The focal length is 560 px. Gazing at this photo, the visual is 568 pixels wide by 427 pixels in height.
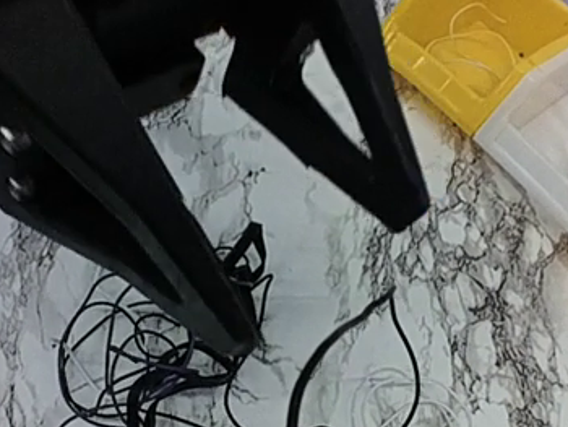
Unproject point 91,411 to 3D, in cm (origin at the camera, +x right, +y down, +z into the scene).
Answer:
(-11.3, 11.5, 30.1)

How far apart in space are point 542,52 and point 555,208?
0.130m

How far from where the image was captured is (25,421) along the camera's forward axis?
293 mm

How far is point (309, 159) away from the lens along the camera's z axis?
15.7cm

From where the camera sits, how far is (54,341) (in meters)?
0.323

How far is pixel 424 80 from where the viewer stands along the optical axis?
43.7 centimetres

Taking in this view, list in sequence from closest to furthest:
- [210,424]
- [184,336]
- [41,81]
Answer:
[41,81], [210,424], [184,336]

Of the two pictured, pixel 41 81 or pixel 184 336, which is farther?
pixel 184 336

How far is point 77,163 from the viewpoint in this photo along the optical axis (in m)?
0.095

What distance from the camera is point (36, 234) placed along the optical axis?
0.362m

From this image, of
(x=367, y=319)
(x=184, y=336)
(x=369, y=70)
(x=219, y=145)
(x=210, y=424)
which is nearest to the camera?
(x=369, y=70)

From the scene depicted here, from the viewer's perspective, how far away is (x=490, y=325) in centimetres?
36.0

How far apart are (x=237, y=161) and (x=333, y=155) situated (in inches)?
10.60

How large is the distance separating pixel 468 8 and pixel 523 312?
0.305 metres

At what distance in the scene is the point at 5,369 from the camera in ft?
1.012

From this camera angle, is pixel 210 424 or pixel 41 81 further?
pixel 210 424

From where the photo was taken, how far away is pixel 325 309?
35.5 centimetres

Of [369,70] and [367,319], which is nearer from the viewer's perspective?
[369,70]

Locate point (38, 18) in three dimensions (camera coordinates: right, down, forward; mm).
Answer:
(-44, -35, 89)

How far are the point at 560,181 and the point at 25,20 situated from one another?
1.269 ft

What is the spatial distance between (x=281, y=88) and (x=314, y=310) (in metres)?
0.219

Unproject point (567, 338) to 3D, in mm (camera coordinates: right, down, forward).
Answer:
(204, 88, 360)

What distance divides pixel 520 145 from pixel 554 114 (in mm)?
122
